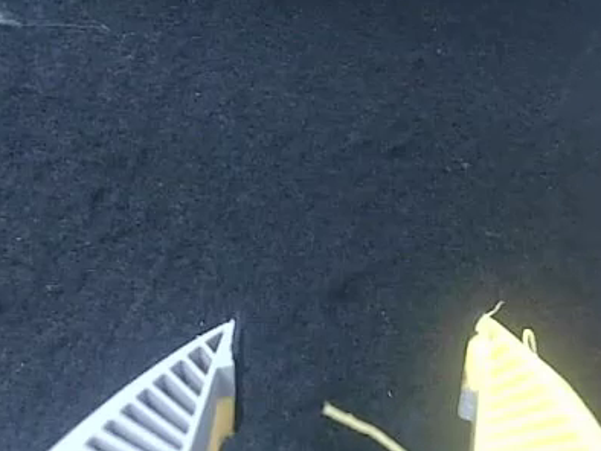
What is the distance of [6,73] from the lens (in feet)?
0.773

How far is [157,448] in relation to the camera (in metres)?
0.097

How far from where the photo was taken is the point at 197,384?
114 millimetres

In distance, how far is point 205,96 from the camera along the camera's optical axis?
237 millimetres

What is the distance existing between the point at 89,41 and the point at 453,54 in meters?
0.133

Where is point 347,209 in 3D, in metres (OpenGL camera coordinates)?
(0.014, 0.005, -0.215)

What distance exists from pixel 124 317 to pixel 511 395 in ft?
0.369

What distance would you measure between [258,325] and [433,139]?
9.3cm

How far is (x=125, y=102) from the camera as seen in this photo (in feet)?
0.763

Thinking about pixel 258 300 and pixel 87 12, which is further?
pixel 87 12

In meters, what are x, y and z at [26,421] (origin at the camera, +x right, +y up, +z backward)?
(-0.066, -0.047, -0.169)

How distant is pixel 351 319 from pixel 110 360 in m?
0.065

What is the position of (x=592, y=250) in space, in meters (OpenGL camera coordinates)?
(0.091, -0.008, -0.213)

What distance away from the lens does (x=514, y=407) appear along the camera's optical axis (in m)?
0.105

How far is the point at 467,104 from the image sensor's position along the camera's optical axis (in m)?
0.246

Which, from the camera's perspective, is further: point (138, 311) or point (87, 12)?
point (87, 12)

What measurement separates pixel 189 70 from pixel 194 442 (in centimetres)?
17.0

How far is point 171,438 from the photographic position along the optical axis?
0.100m

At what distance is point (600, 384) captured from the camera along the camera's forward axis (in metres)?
0.186

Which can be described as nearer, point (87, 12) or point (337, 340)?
point (337, 340)
